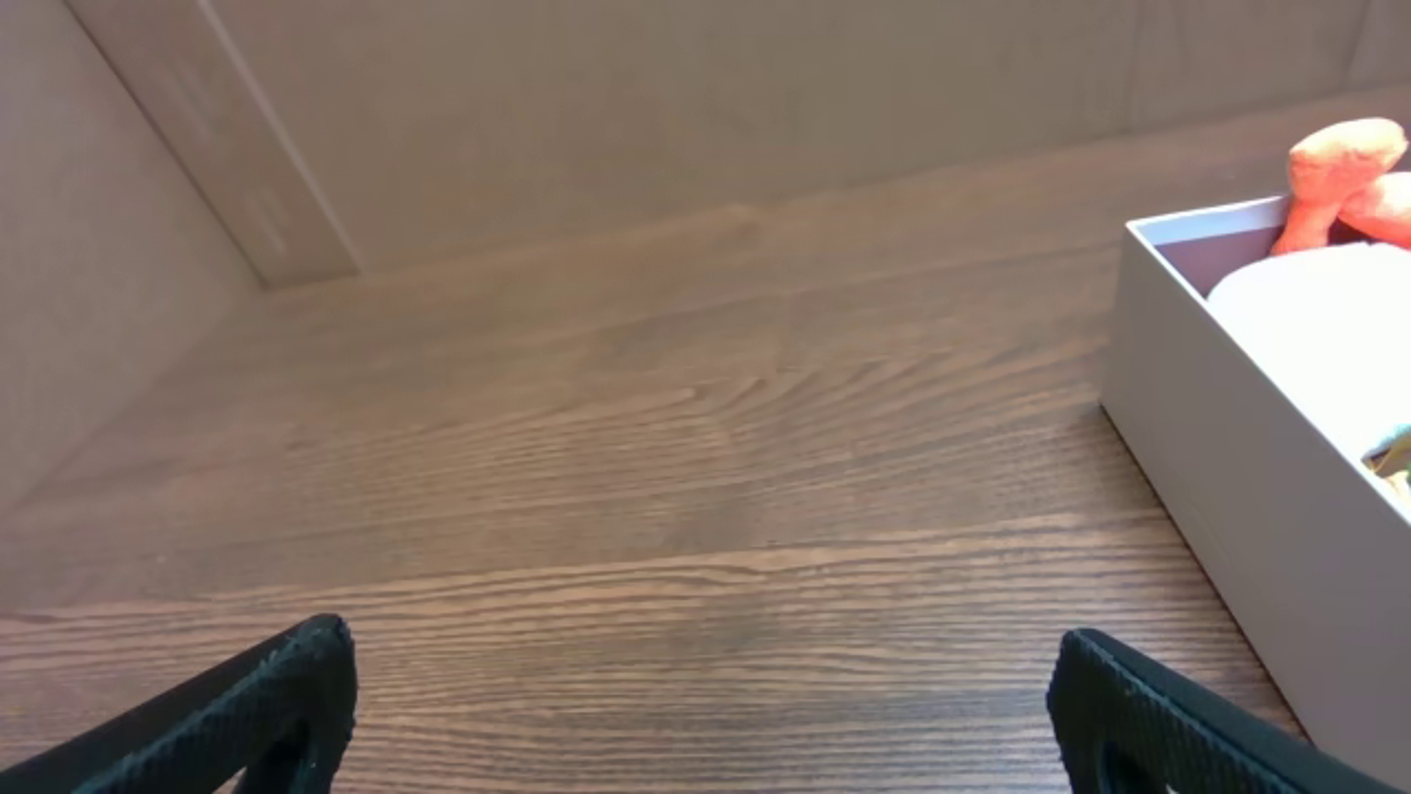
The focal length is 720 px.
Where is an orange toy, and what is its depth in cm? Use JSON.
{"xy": [1350, 153], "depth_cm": 23.6}
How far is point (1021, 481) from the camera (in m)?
0.305
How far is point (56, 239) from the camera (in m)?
0.514
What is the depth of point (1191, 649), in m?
0.235
